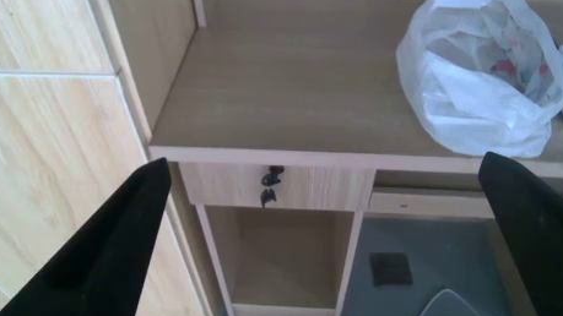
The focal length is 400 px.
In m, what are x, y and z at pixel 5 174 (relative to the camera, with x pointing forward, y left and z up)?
(0.564, 0.387, -0.024)

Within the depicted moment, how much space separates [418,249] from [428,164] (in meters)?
0.677

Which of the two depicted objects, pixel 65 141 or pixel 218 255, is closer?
pixel 65 141

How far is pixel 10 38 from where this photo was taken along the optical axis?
0.419 metres

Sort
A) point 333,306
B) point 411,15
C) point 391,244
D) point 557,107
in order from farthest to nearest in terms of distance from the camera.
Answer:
point 391,244, point 333,306, point 411,15, point 557,107

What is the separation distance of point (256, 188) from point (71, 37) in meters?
0.290

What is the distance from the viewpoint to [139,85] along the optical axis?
486mm

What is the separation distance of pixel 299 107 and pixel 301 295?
537 mm

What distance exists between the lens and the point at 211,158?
0.520 metres

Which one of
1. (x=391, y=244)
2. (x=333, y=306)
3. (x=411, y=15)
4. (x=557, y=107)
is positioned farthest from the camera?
(x=391, y=244)

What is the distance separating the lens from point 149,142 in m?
0.521

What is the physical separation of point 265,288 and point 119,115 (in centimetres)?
60.8

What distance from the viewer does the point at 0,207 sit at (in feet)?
2.027

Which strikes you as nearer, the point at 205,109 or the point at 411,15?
the point at 205,109

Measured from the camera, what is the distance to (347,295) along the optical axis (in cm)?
102.5

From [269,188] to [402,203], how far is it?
20.2 cm

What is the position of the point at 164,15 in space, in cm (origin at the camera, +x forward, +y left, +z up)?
(57.0, 16.1, 19.6)

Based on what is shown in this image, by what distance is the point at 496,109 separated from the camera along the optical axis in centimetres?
45.6

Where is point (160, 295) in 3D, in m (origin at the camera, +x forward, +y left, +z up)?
(0.808, 0.249, -0.284)

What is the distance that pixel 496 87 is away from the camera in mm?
455

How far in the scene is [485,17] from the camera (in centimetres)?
65.1

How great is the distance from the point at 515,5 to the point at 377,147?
32.8cm

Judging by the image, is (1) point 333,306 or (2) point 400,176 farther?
(1) point 333,306
